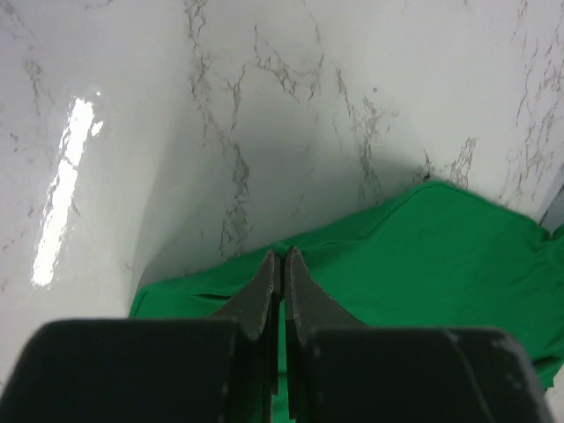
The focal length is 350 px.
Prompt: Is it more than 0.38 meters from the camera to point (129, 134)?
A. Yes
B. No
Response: B. No

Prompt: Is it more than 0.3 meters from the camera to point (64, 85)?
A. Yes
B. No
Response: B. No

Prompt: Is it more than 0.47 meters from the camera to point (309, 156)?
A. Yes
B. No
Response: B. No

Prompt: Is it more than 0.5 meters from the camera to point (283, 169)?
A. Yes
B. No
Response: B. No

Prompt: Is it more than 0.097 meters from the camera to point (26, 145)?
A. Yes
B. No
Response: A. Yes

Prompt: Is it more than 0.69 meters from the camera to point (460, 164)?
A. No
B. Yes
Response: A. No

